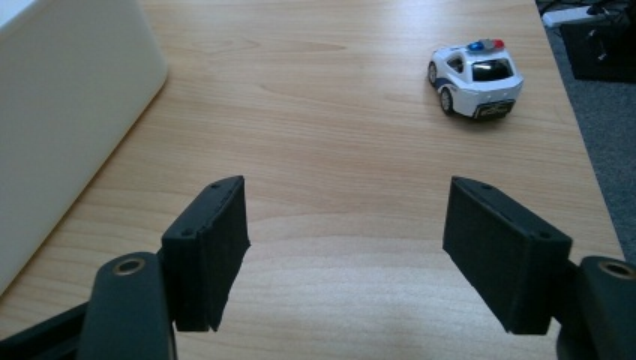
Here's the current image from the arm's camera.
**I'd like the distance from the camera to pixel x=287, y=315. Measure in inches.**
The distance between the lens and pixel x=287, y=315 is 5.9 in.

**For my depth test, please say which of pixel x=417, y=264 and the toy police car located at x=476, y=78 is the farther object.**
Comparing how far pixel x=417, y=264 and the toy police car located at x=476, y=78 are from the camera, the farther is the toy police car located at x=476, y=78.

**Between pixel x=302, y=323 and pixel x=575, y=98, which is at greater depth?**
Of pixel x=302, y=323 and pixel x=575, y=98, the one with the larger depth is pixel x=575, y=98.

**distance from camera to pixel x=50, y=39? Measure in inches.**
Pixel x=50, y=39 has a depth from the camera of 6.0 in.

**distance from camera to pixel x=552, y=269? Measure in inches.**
Pixel x=552, y=269 lies at roughly 2.6 in from the camera.

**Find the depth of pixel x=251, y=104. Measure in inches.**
From the viewpoint of this photo, pixel x=251, y=104 is 9.1 in away.

